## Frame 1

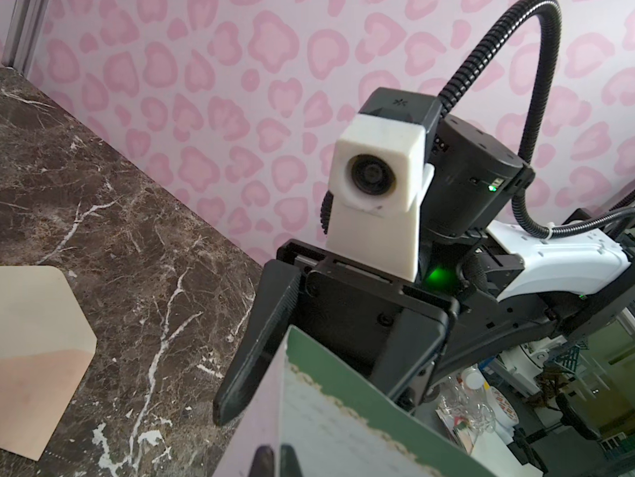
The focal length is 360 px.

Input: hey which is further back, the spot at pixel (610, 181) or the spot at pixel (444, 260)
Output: spot at pixel (610, 181)
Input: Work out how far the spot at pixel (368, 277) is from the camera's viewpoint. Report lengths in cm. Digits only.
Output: 19.2
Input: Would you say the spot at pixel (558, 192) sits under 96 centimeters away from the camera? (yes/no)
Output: yes
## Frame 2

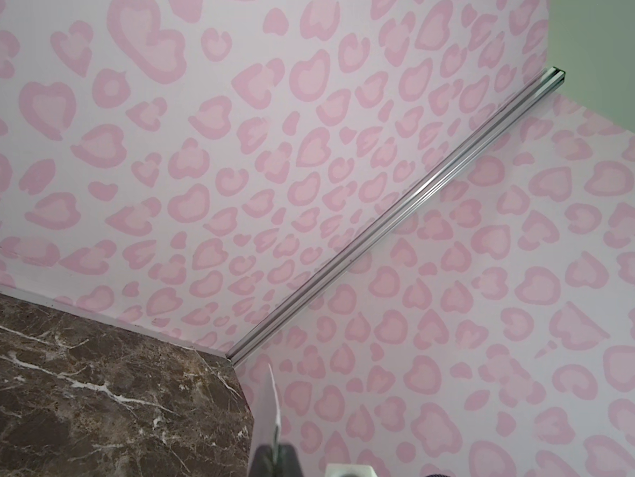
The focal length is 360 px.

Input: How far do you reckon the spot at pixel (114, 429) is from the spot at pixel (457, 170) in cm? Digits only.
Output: 82.6
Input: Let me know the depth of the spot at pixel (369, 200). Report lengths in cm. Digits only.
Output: 83.3
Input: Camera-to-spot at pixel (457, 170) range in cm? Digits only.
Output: 88.2
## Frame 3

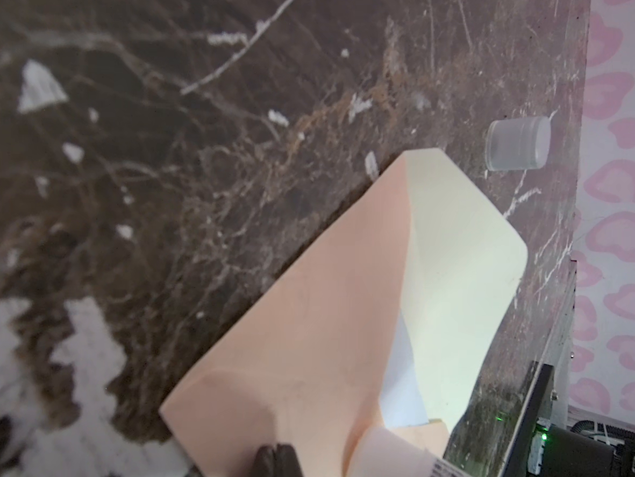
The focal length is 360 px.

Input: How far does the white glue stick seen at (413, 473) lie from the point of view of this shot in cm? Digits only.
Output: 11.3
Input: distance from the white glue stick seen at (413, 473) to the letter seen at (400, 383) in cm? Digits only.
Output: 3.8
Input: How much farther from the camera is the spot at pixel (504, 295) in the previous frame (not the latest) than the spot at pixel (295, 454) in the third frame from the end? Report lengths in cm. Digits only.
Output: 66.2
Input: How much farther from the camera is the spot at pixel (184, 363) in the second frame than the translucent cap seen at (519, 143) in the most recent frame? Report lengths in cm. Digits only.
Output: 48.2
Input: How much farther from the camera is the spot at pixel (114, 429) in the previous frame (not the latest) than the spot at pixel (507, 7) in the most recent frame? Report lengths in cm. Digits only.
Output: 23.6
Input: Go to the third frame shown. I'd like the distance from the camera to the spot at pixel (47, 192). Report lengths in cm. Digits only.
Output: 5.2
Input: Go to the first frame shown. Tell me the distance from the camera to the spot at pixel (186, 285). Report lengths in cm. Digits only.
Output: 53.8
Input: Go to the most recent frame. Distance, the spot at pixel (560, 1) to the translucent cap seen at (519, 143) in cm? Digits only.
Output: 19.8
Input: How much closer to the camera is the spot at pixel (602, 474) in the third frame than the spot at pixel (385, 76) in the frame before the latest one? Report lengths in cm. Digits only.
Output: 31.3
